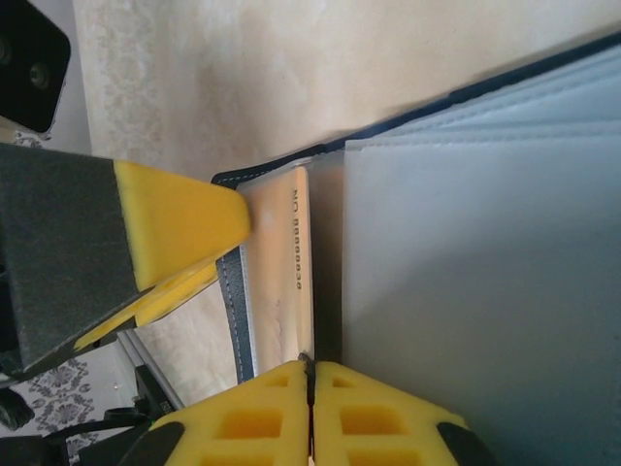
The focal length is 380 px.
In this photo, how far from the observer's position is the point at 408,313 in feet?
0.263

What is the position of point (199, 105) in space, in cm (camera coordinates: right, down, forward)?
(-5.2, -6.2, 17.9)

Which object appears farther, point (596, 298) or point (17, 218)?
point (17, 218)

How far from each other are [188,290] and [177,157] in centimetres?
9.6

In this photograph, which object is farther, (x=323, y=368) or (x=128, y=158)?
(x=128, y=158)

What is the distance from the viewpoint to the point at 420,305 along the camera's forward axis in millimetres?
78

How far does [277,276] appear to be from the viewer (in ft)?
0.369

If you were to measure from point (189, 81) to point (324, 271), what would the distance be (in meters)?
0.131

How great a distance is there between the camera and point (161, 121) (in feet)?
0.746

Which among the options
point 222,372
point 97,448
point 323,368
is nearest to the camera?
point 323,368

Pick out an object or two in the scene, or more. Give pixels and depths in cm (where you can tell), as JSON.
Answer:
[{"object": "tan credit card", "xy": [296, 271], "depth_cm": 9.7}, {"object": "frosted clear sleeve", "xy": [466, 291]}]

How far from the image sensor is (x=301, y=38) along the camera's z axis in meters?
0.113

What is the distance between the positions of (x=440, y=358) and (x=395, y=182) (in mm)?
37

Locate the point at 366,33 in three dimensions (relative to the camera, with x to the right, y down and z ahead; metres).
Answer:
(0.014, -0.050, 0.093)

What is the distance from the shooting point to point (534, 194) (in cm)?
6.0

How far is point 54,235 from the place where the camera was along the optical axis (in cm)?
9.6

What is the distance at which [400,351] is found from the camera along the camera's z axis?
0.270ft

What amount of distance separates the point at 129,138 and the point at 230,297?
0.686ft
